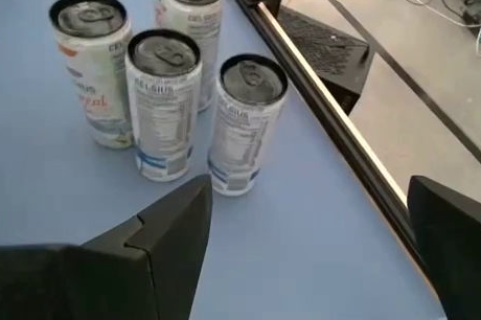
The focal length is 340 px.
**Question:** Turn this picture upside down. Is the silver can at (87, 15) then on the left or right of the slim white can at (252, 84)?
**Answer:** Right.

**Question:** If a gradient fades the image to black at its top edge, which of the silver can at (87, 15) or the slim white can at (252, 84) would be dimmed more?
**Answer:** The silver can.

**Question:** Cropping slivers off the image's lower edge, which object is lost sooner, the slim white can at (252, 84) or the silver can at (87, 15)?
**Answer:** The slim white can.

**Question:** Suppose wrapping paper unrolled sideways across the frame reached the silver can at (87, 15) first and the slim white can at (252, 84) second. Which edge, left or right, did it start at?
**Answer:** Left.

